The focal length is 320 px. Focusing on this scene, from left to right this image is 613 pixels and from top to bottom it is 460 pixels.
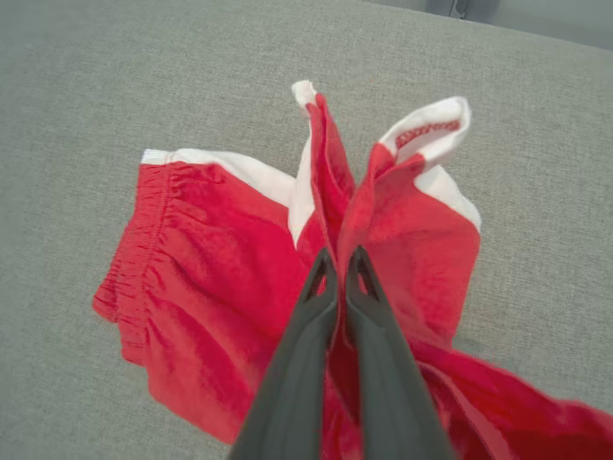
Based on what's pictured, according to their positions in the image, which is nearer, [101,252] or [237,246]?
[237,246]

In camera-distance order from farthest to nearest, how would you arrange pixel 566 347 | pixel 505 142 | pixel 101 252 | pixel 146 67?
pixel 146 67, pixel 101 252, pixel 505 142, pixel 566 347

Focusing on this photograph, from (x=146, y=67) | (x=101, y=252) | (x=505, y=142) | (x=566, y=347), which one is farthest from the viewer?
(x=146, y=67)

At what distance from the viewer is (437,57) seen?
218 mm

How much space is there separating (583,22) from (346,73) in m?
0.488

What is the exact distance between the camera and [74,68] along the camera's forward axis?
9.81 inches

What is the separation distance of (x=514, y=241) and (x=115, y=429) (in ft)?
0.908

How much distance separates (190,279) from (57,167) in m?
0.153

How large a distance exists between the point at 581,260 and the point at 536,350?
0.202ft

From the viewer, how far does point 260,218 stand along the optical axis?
177 millimetres

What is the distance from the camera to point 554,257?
0.589 ft

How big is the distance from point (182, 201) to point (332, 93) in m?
0.124

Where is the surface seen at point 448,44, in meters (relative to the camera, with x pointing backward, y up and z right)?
(-0.221, 0.136, 0.104)

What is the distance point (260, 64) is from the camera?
0.758ft

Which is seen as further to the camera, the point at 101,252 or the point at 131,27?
the point at 131,27

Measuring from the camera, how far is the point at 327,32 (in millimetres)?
234

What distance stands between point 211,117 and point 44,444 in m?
0.248

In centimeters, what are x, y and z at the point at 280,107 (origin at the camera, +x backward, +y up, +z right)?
(-22.0, 8.6, -1.8)

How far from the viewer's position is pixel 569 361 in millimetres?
170

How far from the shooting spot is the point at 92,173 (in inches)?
8.98

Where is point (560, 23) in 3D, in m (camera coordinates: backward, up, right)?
(-0.446, 0.323, 0.395)

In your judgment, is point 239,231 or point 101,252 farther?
point 101,252

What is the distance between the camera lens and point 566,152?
0.191 meters
